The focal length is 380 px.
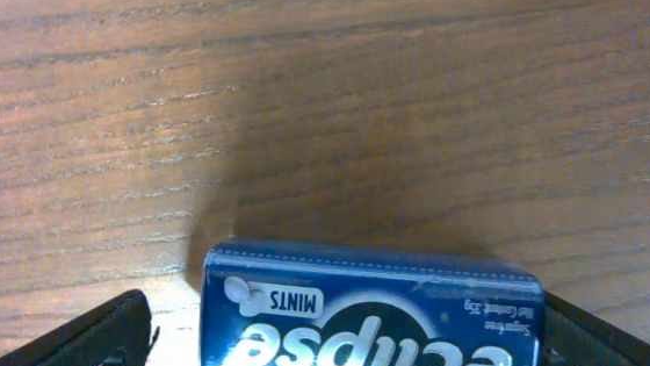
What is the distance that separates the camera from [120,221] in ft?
0.37

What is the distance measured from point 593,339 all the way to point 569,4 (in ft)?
0.27

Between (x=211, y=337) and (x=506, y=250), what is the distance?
7.8cm

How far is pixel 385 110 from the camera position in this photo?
0.10 meters

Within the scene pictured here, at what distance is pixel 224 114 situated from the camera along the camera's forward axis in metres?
0.11

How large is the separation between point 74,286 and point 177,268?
0.112ft

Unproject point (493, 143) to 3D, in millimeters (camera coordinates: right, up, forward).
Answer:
(45, 11, 100)

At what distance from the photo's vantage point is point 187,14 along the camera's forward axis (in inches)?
4.18

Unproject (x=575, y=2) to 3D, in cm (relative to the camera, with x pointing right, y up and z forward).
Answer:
(6.4, 4.6, 9.5)

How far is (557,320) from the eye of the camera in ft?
0.26

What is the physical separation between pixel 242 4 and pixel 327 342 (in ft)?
0.30

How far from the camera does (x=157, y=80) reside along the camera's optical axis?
0.356 feet

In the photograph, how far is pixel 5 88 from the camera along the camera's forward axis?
0.373 feet

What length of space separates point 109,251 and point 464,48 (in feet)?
0.39

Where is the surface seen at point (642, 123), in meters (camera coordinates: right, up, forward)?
(0.082, 0.015, 0.096)

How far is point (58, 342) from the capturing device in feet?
0.22

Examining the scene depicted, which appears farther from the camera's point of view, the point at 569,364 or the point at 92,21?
the point at 92,21

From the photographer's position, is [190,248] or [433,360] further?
[190,248]

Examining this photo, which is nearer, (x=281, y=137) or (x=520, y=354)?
(x=520, y=354)

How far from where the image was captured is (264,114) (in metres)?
0.11
